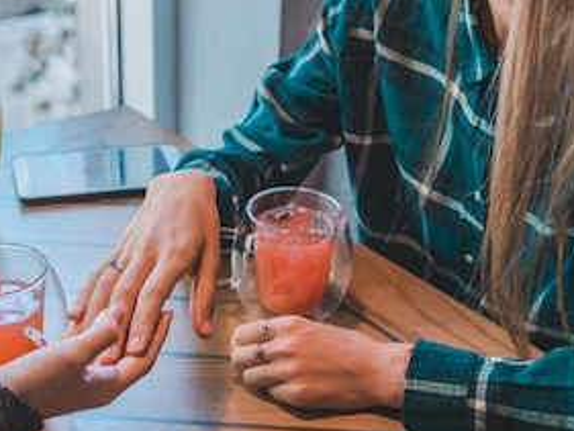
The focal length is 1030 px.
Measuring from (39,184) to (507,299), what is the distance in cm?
61

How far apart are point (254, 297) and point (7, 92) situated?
128 centimetres

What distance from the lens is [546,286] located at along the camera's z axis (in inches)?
43.5

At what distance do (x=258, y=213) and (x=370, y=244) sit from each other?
39 centimetres

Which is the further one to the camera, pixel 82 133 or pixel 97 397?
pixel 82 133

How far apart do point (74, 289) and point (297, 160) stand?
1.30ft

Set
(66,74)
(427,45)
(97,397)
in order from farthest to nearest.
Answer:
(66,74) → (427,45) → (97,397)

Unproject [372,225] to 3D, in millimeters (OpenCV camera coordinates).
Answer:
(117, 14, 1417)

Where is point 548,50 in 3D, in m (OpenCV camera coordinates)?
(0.24, -0.15, 0.96)

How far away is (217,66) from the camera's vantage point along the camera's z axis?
6.39 feet

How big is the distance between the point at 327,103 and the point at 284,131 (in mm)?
70

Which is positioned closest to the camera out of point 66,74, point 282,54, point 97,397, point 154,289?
point 97,397

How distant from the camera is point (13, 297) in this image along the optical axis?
0.88m

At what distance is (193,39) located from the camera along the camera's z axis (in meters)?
2.00

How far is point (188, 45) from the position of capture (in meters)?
2.03

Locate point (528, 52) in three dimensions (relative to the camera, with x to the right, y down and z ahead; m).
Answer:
(0.22, -0.15, 0.96)

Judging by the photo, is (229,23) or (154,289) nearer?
(154,289)

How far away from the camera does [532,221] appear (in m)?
1.09

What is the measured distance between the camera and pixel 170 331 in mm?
1020

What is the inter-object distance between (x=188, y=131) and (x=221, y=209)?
0.96 meters

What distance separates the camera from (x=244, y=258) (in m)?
1.06

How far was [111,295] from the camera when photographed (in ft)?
3.27

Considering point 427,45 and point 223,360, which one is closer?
point 223,360
